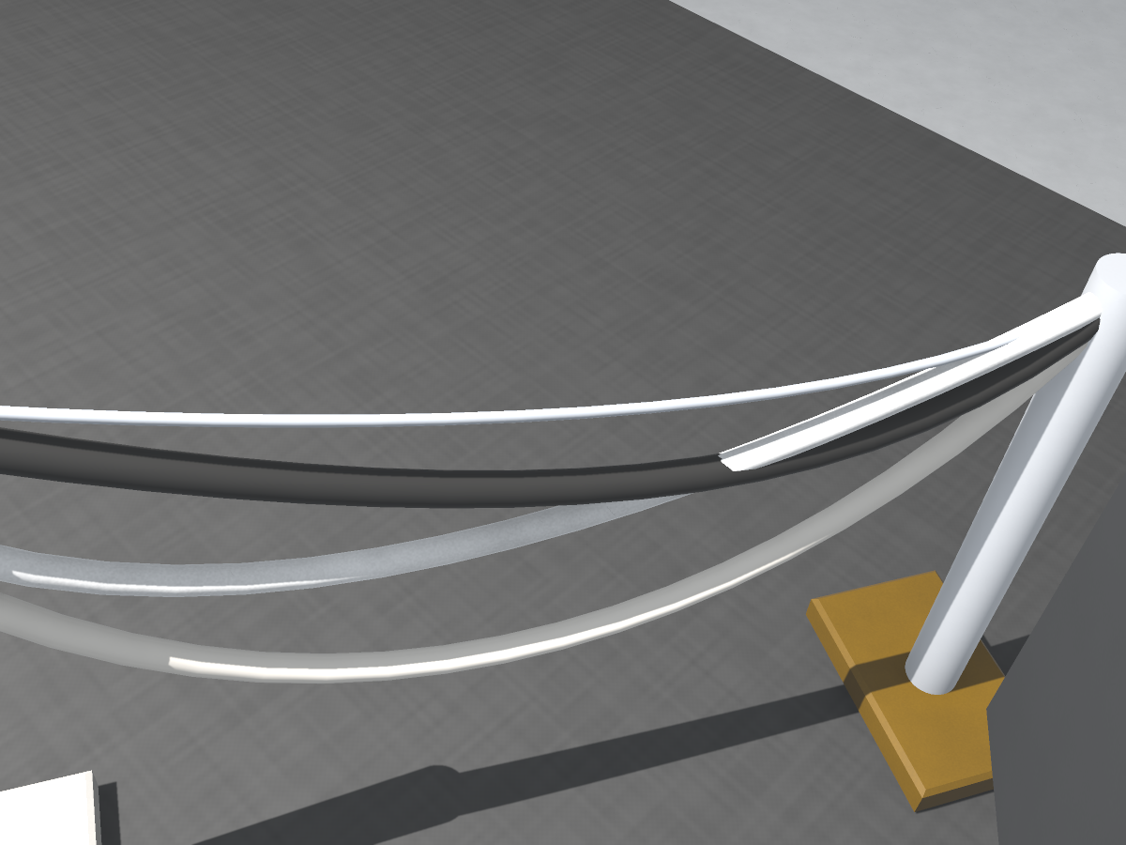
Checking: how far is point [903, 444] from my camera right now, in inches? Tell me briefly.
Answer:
23.8 inches or so.
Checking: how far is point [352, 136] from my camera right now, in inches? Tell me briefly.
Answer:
30.1 inches or so.
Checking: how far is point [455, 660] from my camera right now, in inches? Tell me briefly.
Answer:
14.7 inches or so.
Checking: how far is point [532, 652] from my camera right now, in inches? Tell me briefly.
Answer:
15.0 inches or so.
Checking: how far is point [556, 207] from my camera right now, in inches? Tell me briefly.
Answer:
28.6 inches or so.
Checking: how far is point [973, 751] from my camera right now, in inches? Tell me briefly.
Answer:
18.4 inches or so.
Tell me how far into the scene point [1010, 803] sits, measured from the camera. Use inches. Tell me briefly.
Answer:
Looks like 13.4 inches.
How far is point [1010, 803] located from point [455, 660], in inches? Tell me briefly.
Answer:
My estimate is 6.5 inches.
